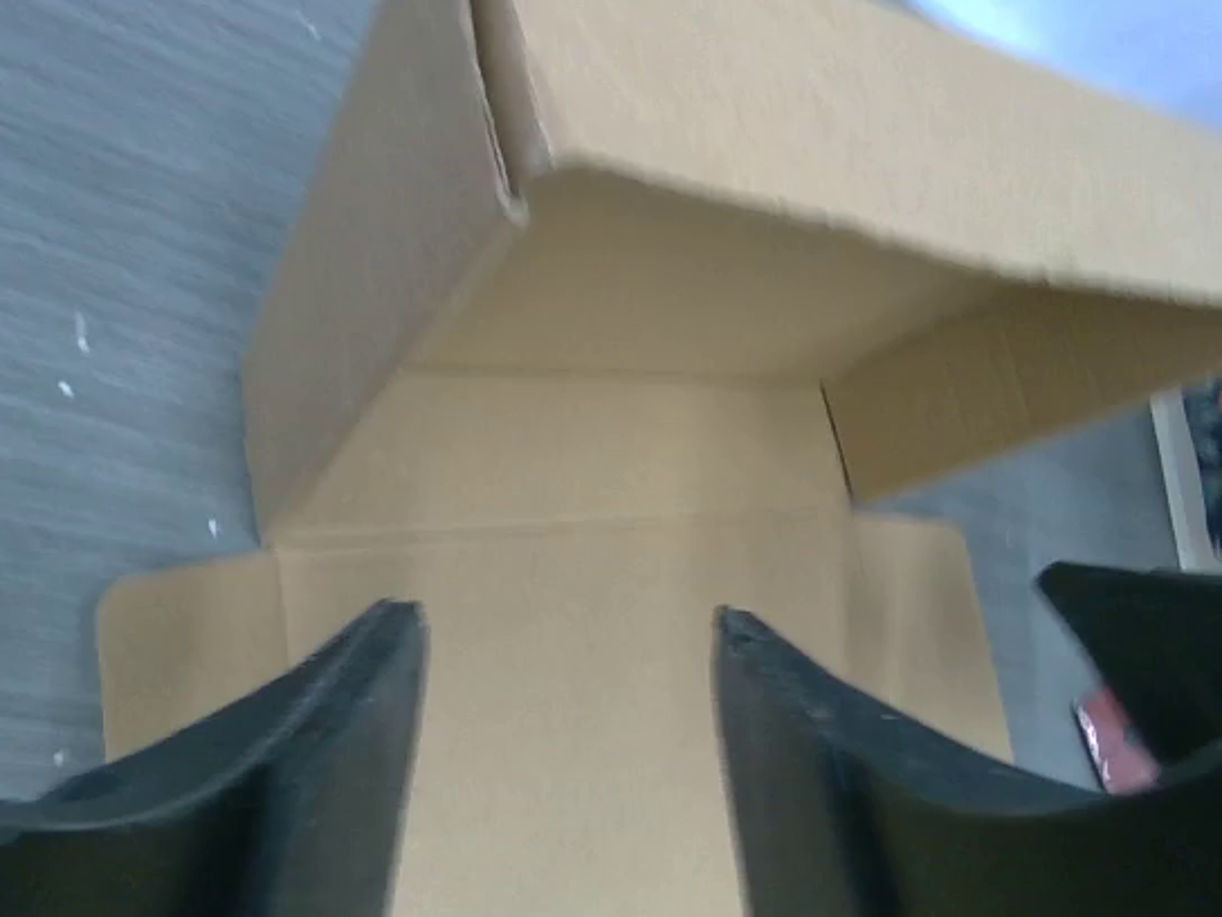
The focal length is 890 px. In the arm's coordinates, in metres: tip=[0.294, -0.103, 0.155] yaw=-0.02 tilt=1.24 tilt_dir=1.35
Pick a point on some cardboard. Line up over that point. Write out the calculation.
Cardboard: at (1090, 252)
Going straight down, the gripper lands at: (334, 699)
Offset right in the image ≈ 0.099 m
Offset up in the image ≈ 0.080 m
Image right, in the arm's axes = (cos(yaw), sin(yaw)) = (cos(-0.02), sin(-0.02)) = (1.000, -0.020)
Image up, in the arm's axes = (-sin(yaw), cos(yaw)) = (0.020, 1.000)
Move = offset right * image right + offset up * image up = 0.099 * (1.000, -0.020) + 0.080 * (0.020, 1.000) = (0.101, 0.078) m
Target = tip + move = (0.294, -0.103) + (0.101, 0.078) = (0.395, -0.025) m
Distance to move = sqrt(0.101^2 + 0.078^2) = 0.128 m
Lined up before moving (within 0.02 m)? 0.128 >= 0.02, so no
